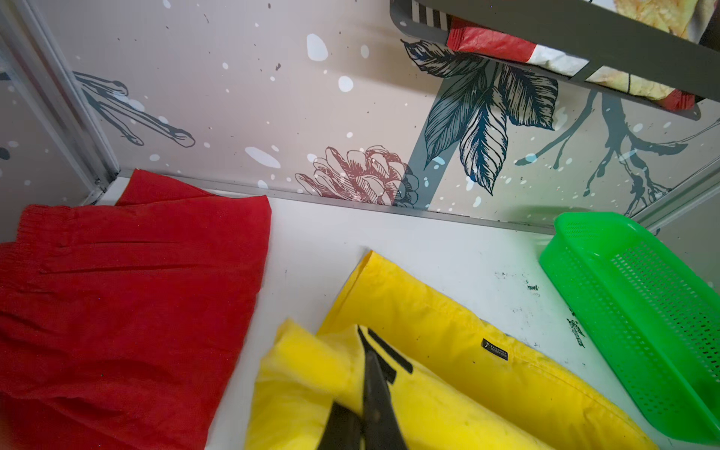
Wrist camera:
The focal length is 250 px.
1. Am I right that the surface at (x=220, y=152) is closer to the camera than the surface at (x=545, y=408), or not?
No
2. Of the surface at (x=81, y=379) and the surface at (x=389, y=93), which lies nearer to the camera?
The surface at (x=81, y=379)
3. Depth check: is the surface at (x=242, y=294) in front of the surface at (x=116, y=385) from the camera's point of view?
No
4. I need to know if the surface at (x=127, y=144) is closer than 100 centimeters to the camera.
Yes
